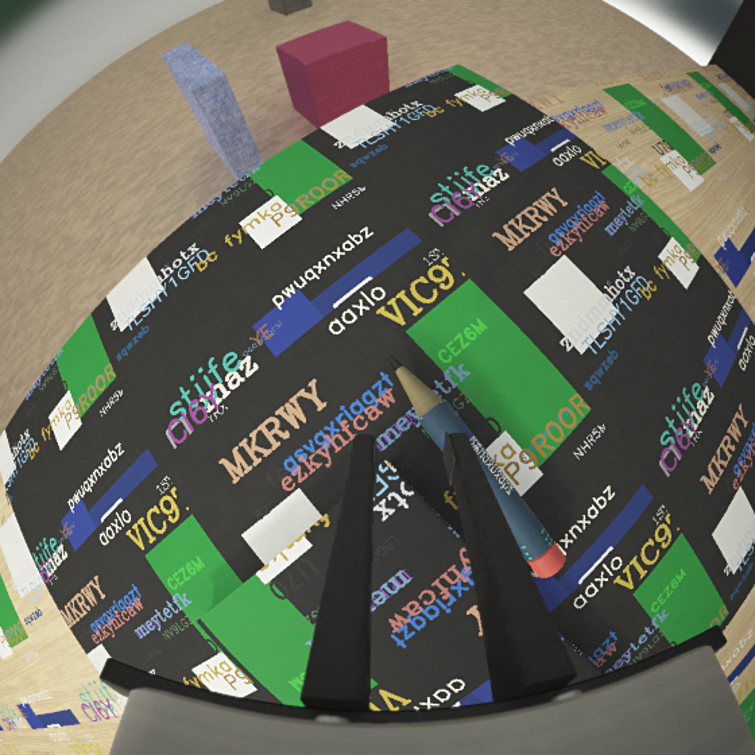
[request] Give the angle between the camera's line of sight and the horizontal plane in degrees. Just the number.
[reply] 77
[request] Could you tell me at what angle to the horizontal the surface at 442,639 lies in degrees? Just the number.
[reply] 0
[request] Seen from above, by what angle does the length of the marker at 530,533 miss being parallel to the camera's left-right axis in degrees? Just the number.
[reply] 53
